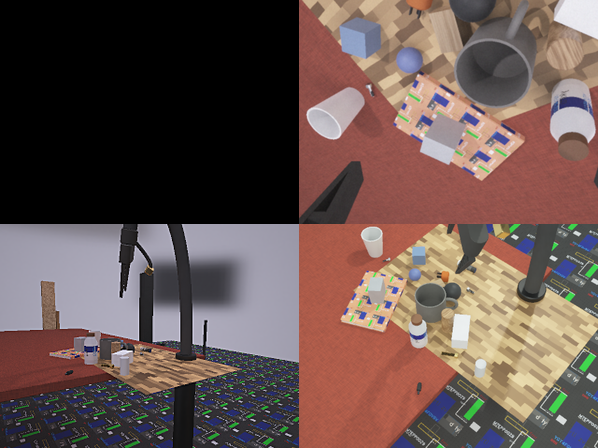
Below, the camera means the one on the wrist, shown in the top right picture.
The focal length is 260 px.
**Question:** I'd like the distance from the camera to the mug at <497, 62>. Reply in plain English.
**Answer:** The camera is 36.9 cm from the mug at <497, 62>.

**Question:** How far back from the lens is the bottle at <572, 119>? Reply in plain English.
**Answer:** Depth: 28.9 cm.

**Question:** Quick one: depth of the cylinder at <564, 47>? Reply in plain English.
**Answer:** The depth is 25.6 cm.

